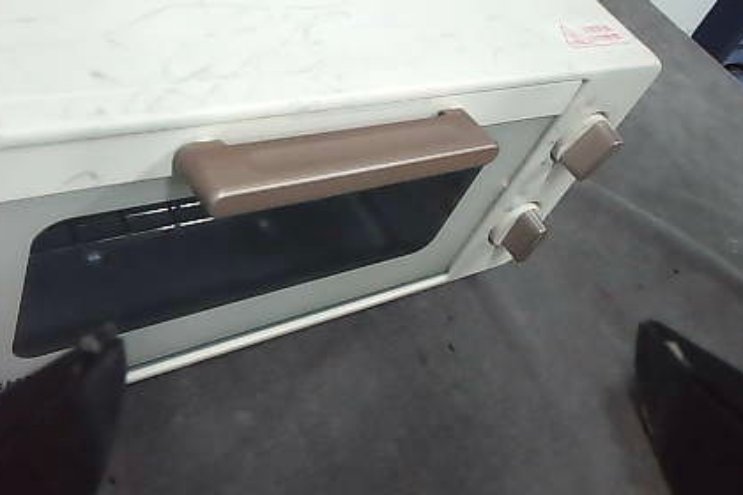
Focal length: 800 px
Prompt: which way to nudge the arm for the handle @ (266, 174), left or right
Response: left

Prompt: distance gripper fingertips→the small red-print sticker (cm)?
Response: about 31 cm

